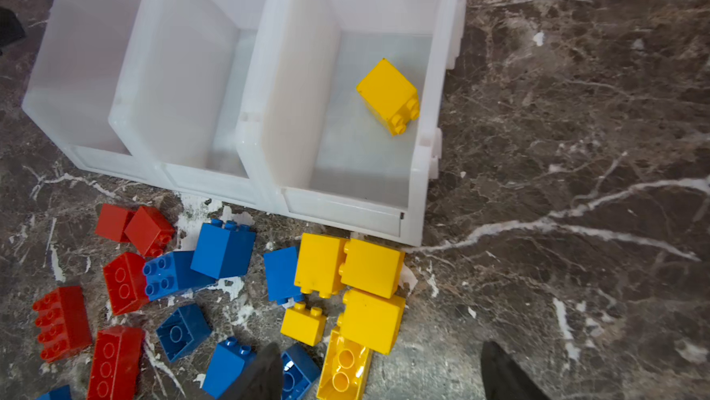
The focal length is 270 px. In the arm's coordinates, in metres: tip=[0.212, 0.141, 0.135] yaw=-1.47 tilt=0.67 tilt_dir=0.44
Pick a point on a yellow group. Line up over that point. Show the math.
Yellow group: pixel (372, 292)
Spot straight below the gripper: (417, 296)
Gap right in the picture ≈ -0.029 m
Gap up in the picture ≈ 0.006 m
Picture right, in the arm's axes = (cos(yaw), sin(yaw)) = (cos(-1.47), sin(-1.47)) = (0.101, -0.995)
Picture up, in the arm's axes = (-sin(yaw), cos(yaw)) = (0.995, 0.101)
Move = gap right * picture right + gap up * picture up = -0.029 * (0.101, -0.995) + 0.006 * (0.995, 0.101) = (0.003, 0.029) m
Target = tip + move = (0.212, 0.141) + (0.003, 0.029) = (0.215, 0.170) m
Length of the move = sqrt(0.003^2 + 0.029^2) = 0.029 m
Lined up already (within 0.02 m)? 0.029 >= 0.02, so no
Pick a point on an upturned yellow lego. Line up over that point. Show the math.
Upturned yellow lego: pixel (342, 372)
Spot straight below the gripper: (417, 296)
Gap right in the picture ≈ -0.055 m
Gap up in the picture ≈ -0.051 m
Picture right, in the arm's axes = (cos(yaw), sin(yaw)) = (cos(-1.47), sin(-1.47)) = (0.101, -0.995)
Picture up, in the arm's axes = (-sin(yaw), cos(yaw)) = (0.995, 0.101)
Move = gap right * picture right + gap up * picture up = -0.055 * (0.101, -0.995) + (-0.051) * (0.995, 0.101) = (-0.056, 0.050) m
Target = tip + move = (0.212, 0.141) + (-0.056, 0.050) = (0.156, 0.191) m
Length of the move = sqrt((-0.056)^2 + 0.050^2) = 0.075 m
Lined up already (within 0.02 m)? 0.075 >= 0.02, so no
